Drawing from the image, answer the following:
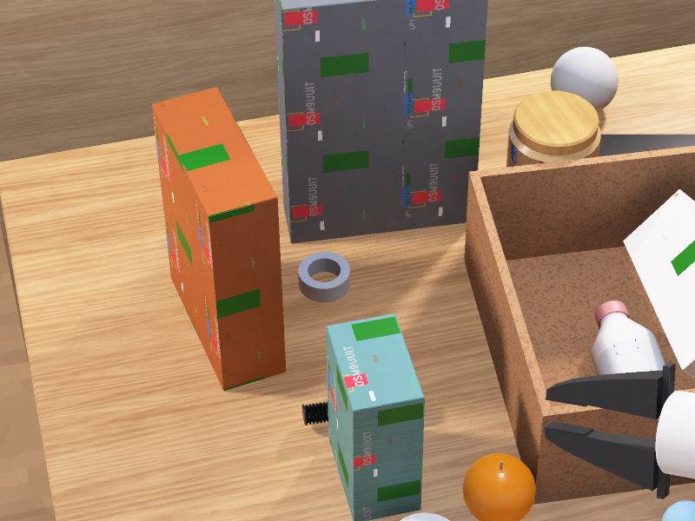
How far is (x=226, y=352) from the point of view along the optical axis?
1.646m

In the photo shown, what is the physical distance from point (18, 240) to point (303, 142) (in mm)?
317

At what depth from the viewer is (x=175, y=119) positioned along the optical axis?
1606 mm

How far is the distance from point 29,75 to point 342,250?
467 millimetres

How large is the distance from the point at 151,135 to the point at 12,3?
0.256 meters

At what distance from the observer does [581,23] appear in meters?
2.192

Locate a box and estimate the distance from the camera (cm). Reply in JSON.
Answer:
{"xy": [221, 236], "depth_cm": 154.2}

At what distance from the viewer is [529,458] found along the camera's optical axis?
5.191 feet

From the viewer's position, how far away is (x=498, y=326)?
1.655m

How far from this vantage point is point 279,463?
5.323ft

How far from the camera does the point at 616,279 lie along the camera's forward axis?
177.3 cm

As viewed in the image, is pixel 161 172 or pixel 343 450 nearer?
pixel 343 450

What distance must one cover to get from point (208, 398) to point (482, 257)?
28.4 cm

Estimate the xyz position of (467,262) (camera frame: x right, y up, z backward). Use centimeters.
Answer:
(11.7, -0.2, -177.6)

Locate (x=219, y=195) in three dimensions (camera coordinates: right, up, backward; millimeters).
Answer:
(-108, 54, -1537)

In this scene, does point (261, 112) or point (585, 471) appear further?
point (261, 112)

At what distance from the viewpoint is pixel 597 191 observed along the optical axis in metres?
1.744

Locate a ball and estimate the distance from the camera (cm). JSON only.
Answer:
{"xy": [586, 75], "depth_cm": 189.5}

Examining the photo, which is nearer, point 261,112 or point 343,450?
point 343,450
